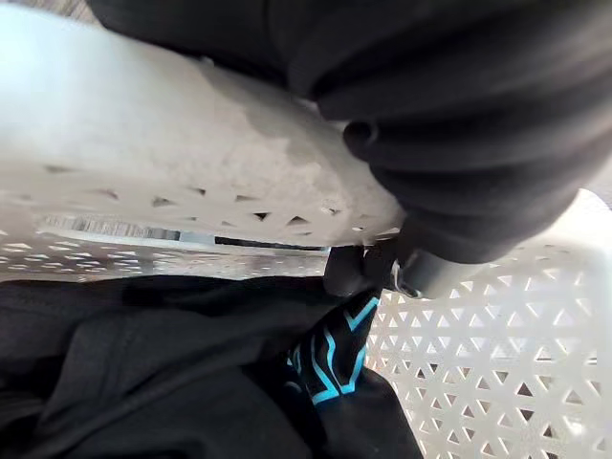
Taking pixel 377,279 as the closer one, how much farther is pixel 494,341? 3.7 centimetres
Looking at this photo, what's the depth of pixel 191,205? 7.0 centimetres
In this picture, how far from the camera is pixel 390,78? 4.5 centimetres
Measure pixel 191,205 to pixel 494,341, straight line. 15.3 centimetres
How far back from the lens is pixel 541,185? 5.2 centimetres
